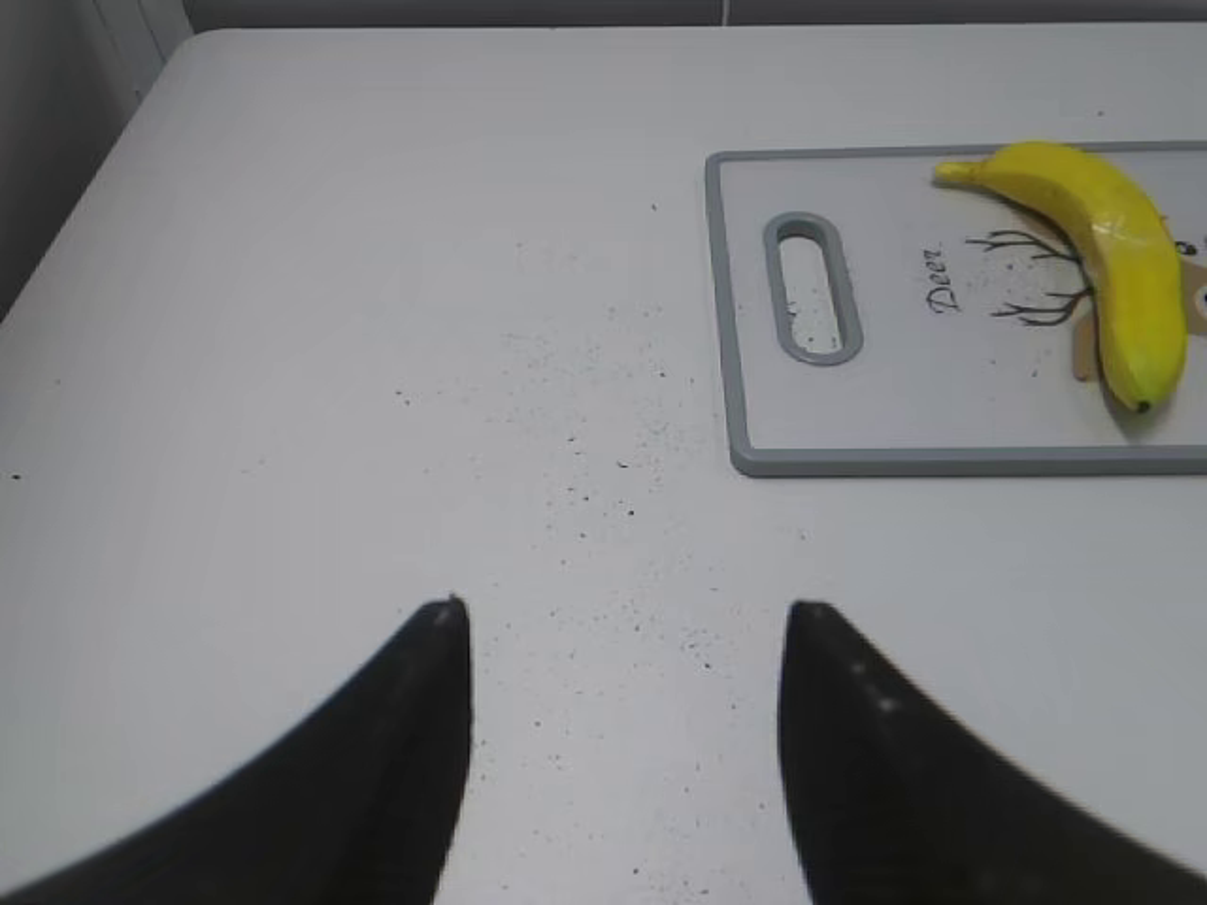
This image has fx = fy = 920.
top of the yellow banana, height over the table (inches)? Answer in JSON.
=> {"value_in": 1.6}
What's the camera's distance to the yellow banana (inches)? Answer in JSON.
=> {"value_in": 17.1}
